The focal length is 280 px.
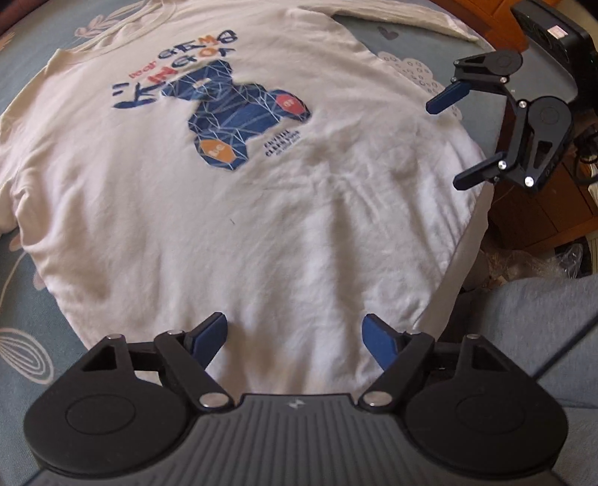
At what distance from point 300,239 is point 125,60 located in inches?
10.41

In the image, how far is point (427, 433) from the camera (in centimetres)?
4.6

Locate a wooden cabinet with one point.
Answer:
(542, 213)

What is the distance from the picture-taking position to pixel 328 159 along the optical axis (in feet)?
0.662

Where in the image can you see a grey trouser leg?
[531, 322]

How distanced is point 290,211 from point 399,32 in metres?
0.378

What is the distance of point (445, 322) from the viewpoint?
0.196 m

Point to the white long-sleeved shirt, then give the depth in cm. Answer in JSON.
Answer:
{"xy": [262, 209], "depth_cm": 17.9}

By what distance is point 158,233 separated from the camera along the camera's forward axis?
16.2 centimetres

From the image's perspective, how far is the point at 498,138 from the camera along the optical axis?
0.291 metres

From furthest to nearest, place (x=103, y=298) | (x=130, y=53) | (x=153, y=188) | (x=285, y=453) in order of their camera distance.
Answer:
(x=130, y=53) > (x=153, y=188) > (x=103, y=298) > (x=285, y=453)

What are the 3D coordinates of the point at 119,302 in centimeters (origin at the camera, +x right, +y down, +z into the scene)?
(-10.9, 3.1, 14.5)

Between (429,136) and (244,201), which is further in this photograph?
(429,136)

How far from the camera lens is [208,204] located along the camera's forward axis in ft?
0.567

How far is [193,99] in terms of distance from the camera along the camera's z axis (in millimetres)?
195

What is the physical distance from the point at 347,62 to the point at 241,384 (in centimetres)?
31.2

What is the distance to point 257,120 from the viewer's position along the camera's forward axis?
7.87 inches

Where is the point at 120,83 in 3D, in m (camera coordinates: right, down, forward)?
(-0.167, -0.160, 0.189)

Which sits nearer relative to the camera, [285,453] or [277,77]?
[285,453]

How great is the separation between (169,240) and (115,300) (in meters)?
0.053
